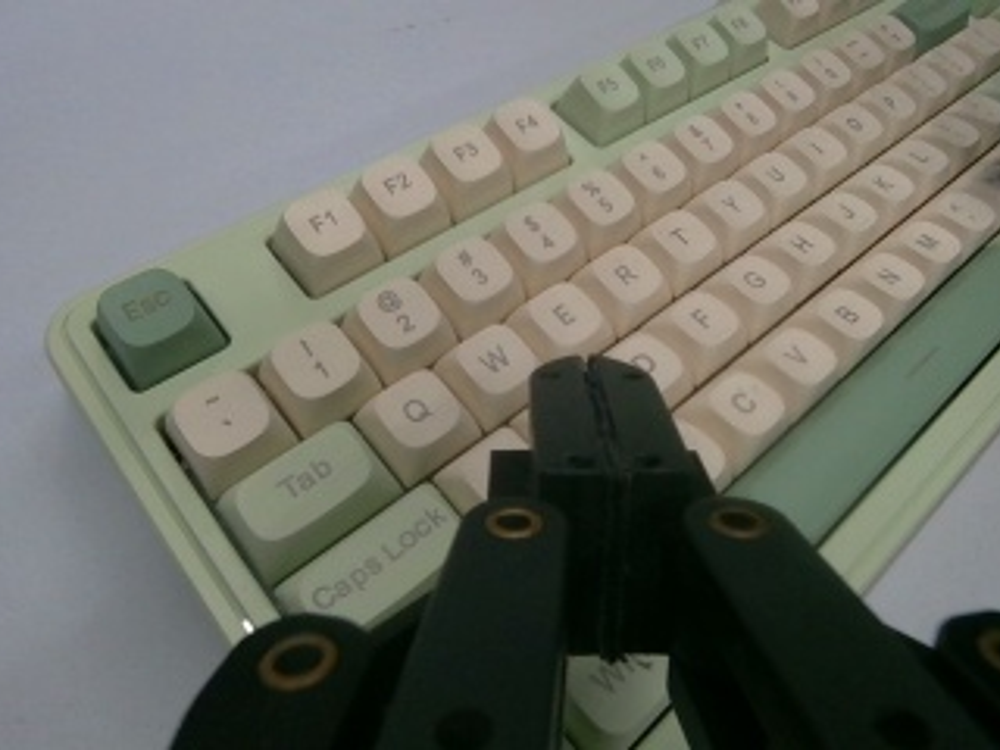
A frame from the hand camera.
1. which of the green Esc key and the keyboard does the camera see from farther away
keyboard
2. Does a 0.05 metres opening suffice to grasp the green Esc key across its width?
Yes
